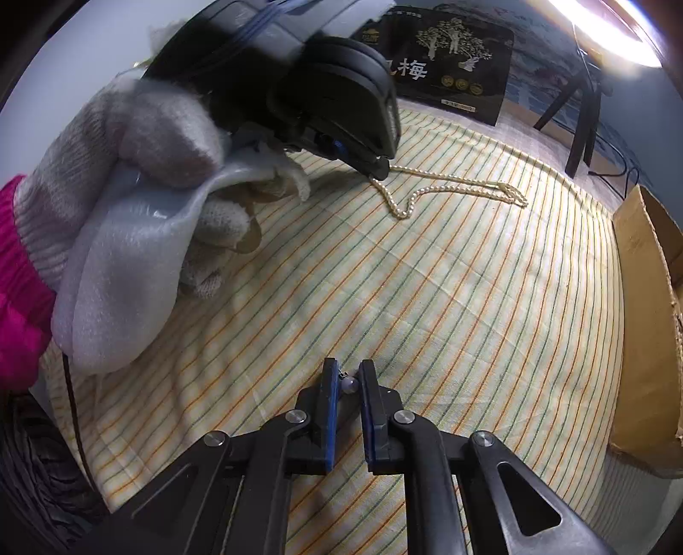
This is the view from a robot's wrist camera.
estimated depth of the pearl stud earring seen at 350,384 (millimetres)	116
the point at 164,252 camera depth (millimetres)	72
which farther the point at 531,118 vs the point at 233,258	point at 531,118
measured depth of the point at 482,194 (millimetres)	176
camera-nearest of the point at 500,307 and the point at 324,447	point at 324,447
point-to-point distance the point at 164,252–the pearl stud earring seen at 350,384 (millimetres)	95
